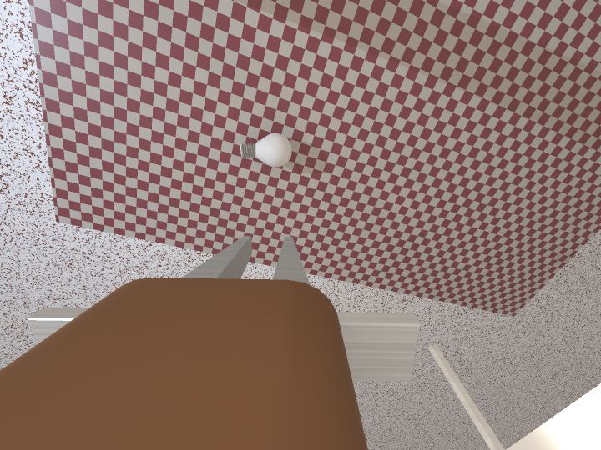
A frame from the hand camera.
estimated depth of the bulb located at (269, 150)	39.9 cm
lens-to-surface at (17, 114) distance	111.2 cm
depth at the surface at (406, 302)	193.1 cm
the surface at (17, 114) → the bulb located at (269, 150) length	149.5 cm
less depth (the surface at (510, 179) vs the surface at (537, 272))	the surface at (510, 179)
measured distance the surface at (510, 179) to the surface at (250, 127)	56.2 cm
